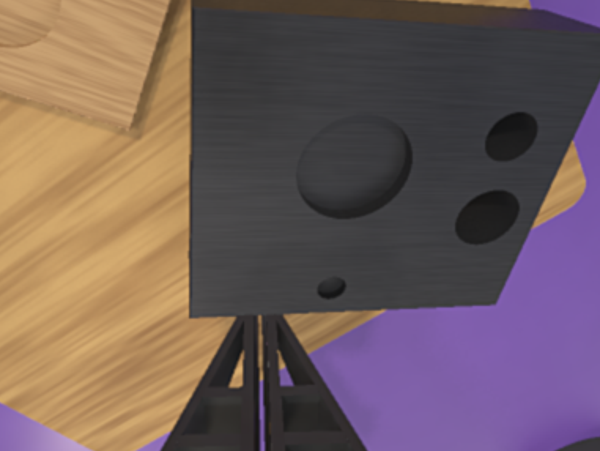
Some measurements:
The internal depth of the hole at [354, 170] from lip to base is 6 mm.
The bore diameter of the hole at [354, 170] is 39 mm.
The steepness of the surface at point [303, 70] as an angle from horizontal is 0°.
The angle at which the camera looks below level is 52°.
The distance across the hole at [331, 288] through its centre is 12 mm.
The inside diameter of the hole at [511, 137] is 18 mm.
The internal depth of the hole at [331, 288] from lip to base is 4 mm.
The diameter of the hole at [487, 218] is 25 mm.
